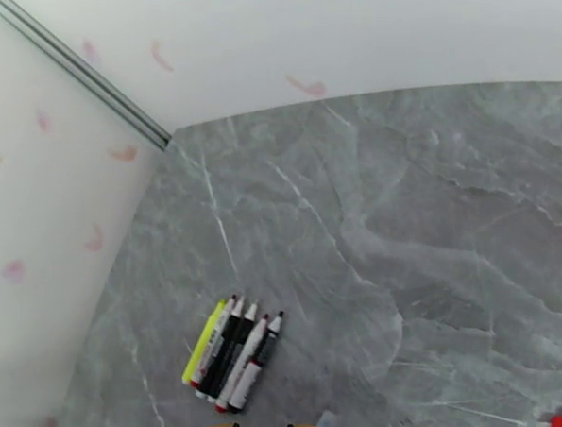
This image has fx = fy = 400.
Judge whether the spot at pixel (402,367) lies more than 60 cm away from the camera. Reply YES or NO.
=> NO
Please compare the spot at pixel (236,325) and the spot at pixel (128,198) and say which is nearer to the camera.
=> That would be the spot at pixel (236,325).
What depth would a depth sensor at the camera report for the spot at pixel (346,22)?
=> Depth: 46.8 cm.
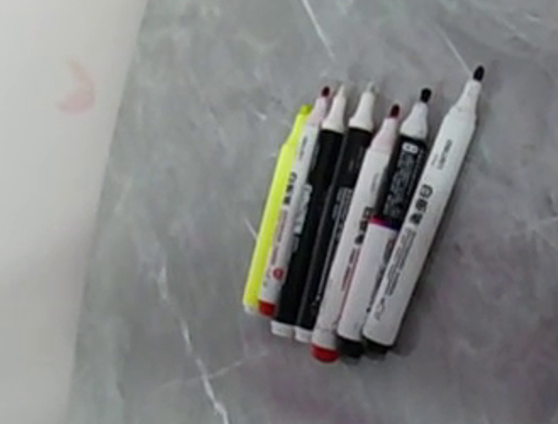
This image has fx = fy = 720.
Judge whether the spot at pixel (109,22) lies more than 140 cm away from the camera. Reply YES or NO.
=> NO
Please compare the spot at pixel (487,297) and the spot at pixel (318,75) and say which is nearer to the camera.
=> That would be the spot at pixel (487,297).
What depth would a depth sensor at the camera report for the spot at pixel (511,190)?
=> Depth: 29.5 cm.
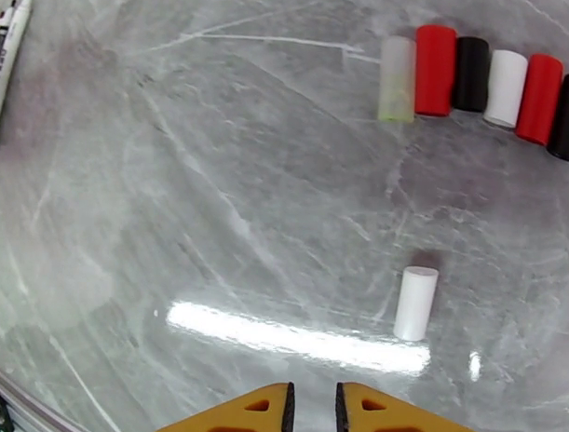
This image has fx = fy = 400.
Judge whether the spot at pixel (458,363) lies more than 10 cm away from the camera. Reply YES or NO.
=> YES
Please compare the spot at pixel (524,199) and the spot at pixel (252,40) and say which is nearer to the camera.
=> That would be the spot at pixel (524,199).
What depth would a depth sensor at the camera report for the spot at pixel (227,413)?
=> Depth: 7.4 cm.
